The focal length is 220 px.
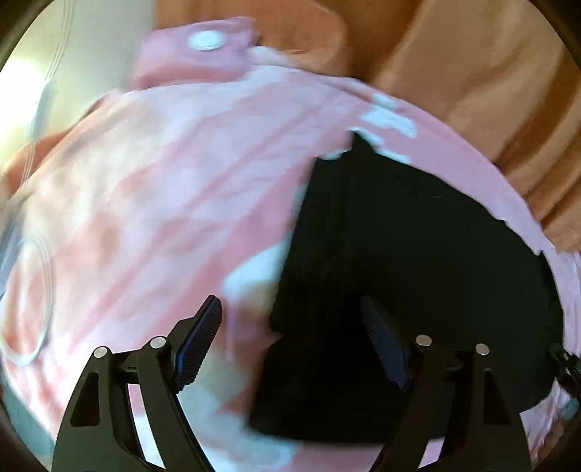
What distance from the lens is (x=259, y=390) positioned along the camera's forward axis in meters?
0.10

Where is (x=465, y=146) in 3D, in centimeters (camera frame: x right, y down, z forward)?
(32.7, -17.3, 28.7)

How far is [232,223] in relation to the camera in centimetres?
16.3

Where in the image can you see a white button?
[206,39]

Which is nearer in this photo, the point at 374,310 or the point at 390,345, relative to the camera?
the point at 390,345

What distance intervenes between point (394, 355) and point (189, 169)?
20.7 cm

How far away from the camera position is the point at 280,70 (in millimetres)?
286

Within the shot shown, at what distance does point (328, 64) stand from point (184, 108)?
0.24 metres

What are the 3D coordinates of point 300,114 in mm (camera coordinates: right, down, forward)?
(17, -166, 262)

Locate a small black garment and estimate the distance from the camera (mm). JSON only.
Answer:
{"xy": [417, 275], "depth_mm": 149}

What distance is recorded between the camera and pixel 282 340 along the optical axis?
0.12 metres

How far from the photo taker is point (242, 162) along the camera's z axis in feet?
0.65

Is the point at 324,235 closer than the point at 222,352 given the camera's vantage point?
No

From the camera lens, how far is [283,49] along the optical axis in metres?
0.27

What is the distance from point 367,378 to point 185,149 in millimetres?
251

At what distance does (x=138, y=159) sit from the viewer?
18.5cm

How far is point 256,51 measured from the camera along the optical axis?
272 millimetres

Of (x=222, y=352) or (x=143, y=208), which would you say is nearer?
(x=222, y=352)

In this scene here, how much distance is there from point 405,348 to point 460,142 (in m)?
0.41
